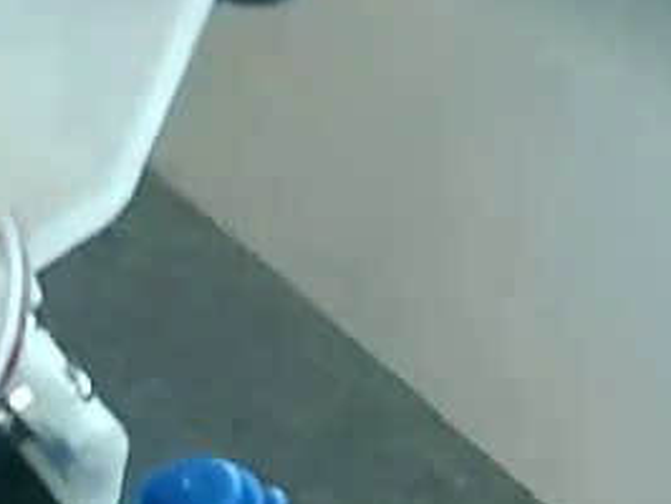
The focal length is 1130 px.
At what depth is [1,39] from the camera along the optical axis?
0.441 feet

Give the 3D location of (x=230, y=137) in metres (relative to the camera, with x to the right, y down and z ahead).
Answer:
(-0.063, -0.069, 0.686)

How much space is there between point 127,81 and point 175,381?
0.42 metres

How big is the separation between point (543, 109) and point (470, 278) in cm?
9.2

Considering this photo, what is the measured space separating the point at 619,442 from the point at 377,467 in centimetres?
11.2

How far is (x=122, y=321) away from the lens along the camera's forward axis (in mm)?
562

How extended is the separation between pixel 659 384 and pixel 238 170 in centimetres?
28.6

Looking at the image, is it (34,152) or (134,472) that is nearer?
(34,152)

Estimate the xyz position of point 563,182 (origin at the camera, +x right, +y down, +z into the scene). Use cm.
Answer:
(10.5, -3.2, 53.5)

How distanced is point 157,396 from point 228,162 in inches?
8.24

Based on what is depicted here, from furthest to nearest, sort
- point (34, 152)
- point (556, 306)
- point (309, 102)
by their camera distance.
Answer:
point (309, 102) → point (556, 306) → point (34, 152)

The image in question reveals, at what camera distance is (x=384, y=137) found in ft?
1.99

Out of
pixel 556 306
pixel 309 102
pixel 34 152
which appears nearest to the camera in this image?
pixel 34 152

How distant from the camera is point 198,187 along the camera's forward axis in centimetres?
70.9

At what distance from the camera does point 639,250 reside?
511 millimetres

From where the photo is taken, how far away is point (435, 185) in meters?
0.58

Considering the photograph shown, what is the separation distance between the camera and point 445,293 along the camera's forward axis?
1.921ft

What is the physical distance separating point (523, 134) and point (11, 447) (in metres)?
0.45

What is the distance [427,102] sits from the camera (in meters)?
0.58

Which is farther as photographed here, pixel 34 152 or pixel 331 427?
pixel 331 427

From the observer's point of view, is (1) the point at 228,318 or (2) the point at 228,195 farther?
(2) the point at 228,195

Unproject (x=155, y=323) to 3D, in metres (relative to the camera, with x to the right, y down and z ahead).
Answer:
(-0.091, 0.036, 0.570)

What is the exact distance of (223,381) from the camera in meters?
0.55
